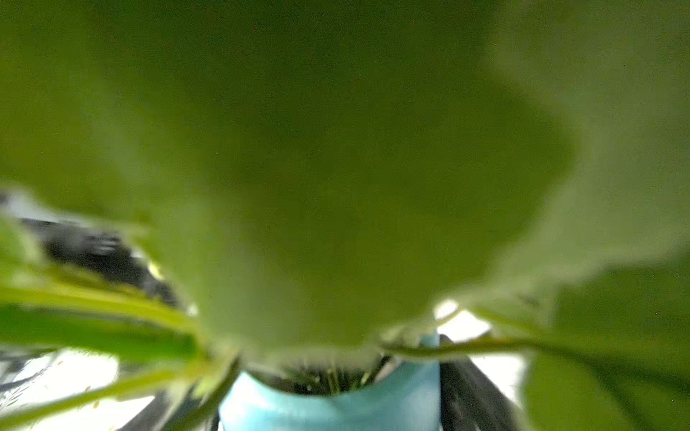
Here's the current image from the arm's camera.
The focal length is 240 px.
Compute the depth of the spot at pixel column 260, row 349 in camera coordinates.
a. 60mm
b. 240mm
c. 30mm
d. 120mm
a.
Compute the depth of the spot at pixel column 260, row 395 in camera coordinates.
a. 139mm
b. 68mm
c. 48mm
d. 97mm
b.
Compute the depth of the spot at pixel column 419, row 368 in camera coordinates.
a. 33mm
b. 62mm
b.
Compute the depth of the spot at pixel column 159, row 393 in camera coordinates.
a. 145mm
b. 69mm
b.
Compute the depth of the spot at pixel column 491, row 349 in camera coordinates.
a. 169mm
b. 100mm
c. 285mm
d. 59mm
d.
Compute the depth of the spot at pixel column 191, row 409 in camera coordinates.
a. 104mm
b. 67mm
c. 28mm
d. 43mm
b.
